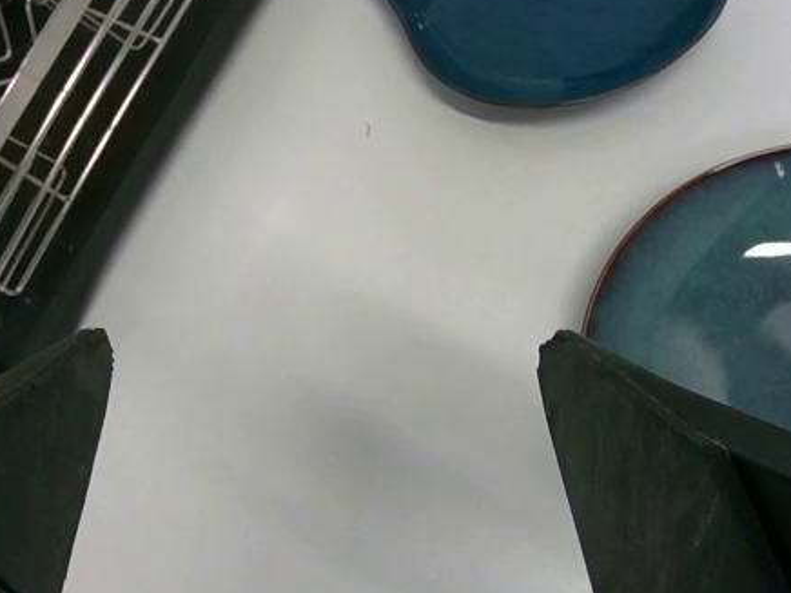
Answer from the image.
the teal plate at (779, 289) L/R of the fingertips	right
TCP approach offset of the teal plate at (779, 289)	108 mm
